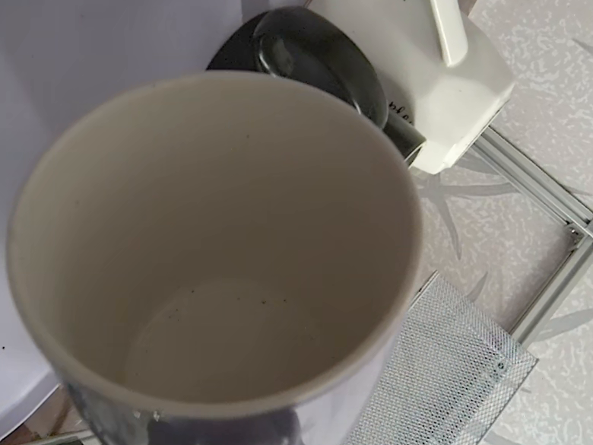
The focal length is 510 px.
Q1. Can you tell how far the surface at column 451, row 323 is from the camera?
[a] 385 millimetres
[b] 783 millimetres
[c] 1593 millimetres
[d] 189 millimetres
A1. b

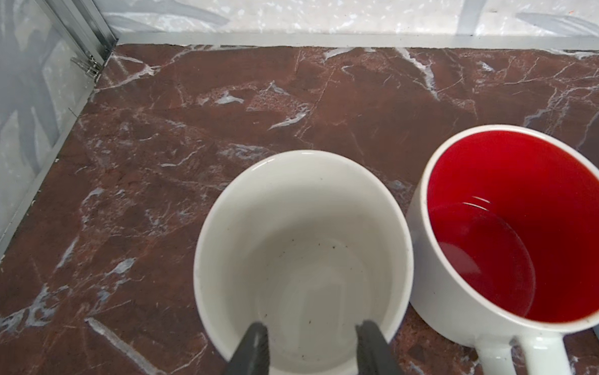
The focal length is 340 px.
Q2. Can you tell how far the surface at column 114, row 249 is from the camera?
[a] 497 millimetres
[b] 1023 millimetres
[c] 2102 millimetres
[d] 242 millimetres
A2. d

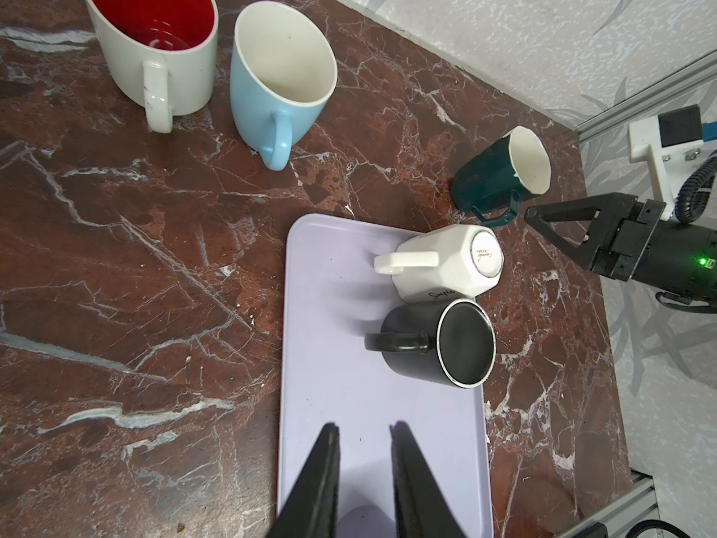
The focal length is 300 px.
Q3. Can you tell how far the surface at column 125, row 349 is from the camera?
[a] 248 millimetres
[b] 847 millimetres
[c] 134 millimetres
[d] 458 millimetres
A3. a

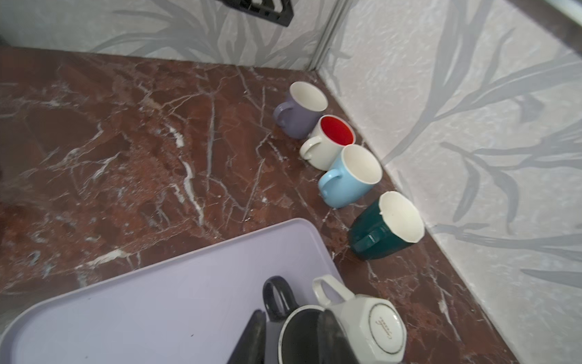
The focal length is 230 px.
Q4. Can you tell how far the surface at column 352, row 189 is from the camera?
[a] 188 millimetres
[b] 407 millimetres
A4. b

